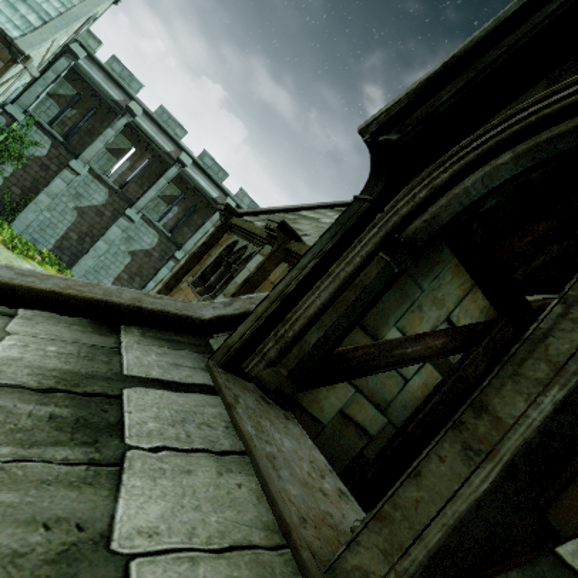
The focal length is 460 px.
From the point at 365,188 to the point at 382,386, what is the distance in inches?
73.0

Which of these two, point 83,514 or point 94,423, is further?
point 94,423

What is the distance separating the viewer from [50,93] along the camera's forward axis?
25030mm

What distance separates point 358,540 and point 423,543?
283mm

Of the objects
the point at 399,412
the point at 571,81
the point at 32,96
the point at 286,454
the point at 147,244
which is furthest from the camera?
the point at 147,244

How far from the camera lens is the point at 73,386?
2.76 meters

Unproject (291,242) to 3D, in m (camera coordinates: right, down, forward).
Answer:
(0.06, -0.89, 8.99)

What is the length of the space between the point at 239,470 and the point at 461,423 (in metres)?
1.18

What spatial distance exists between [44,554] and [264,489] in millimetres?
975

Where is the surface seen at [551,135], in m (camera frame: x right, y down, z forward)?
(1.86, -1.08, 3.19)

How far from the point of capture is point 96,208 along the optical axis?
26.9 meters

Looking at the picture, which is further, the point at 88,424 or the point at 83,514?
the point at 88,424

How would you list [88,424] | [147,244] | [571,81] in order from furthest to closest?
[147,244] > [571,81] > [88,424]

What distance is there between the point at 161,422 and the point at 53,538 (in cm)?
100

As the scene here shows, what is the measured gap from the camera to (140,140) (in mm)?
26921

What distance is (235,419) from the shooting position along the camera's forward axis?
2812mm

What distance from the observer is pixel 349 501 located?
257 centimetres

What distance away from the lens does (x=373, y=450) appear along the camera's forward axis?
4.46 m

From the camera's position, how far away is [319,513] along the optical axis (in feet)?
7.21

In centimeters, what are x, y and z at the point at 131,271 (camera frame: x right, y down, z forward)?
(-950, -102, 2817)

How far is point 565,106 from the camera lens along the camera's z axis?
3087 millimetres

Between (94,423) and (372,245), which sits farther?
(372,245)

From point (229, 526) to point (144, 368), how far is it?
1.63 meters
